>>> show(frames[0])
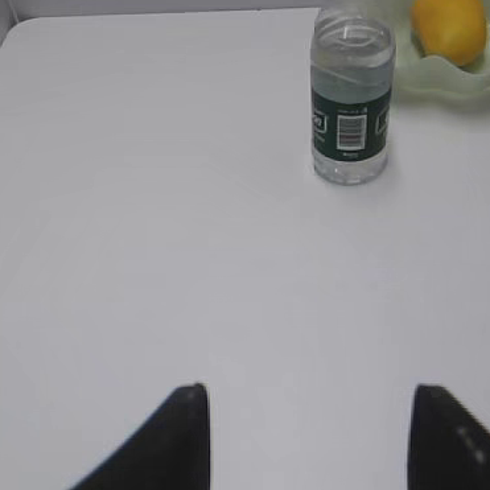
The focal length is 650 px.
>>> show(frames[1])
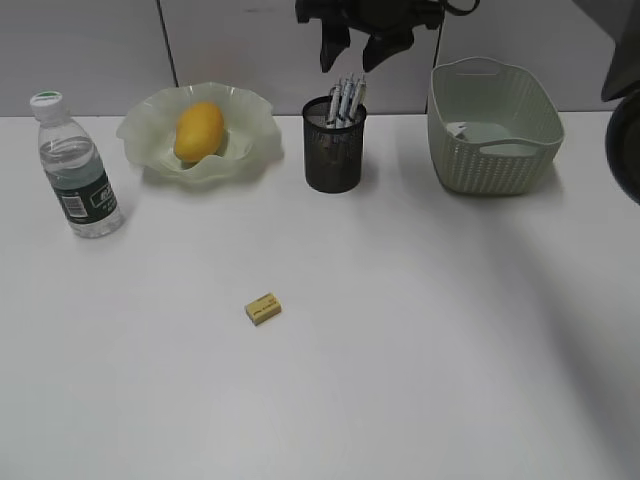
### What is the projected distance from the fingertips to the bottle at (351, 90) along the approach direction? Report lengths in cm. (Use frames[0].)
Roughly 35.5 centimeters

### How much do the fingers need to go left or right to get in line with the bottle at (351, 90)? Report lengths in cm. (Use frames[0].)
Right: 3.6 centimeters

